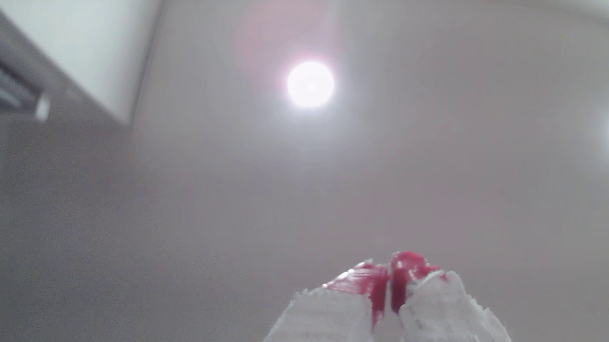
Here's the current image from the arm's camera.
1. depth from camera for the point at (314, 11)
About 1.186 m.
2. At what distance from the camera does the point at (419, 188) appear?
About 1.092 m.
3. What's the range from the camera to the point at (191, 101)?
About 1.153 m.
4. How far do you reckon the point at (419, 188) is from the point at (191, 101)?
About 0.564 m.
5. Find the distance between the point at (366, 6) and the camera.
About 1.185 m.
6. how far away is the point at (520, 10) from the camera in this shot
About 1.175 m.
